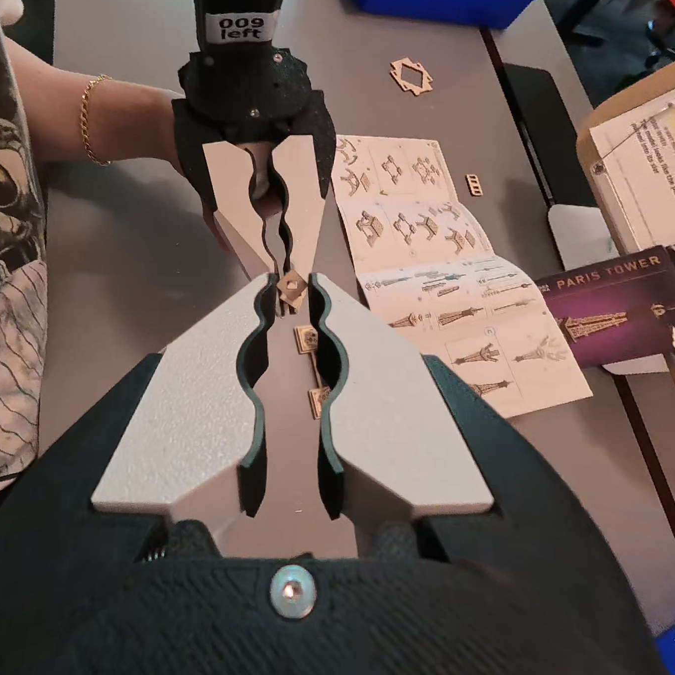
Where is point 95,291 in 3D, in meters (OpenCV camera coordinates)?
(-0.202, -0.039, 0.309)

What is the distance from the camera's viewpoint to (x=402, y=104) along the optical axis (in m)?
0.508

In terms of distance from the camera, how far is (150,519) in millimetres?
60

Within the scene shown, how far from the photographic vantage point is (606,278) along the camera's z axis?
402 millimetres

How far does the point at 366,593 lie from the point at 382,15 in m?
0.693

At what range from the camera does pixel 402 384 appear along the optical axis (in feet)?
0.292

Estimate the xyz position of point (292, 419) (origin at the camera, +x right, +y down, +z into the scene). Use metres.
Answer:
(-0.042, 0.068, 0.347)

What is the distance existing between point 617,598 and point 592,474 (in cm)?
46.3

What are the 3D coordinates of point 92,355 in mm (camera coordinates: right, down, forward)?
(-195, 13, 297)

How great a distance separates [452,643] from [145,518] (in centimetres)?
4.4

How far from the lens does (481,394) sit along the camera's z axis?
38.8 centimetres

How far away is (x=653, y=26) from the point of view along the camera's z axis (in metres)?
2.434

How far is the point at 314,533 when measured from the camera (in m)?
0.330

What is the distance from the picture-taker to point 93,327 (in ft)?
0.990

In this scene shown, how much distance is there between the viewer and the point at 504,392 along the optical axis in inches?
15.29
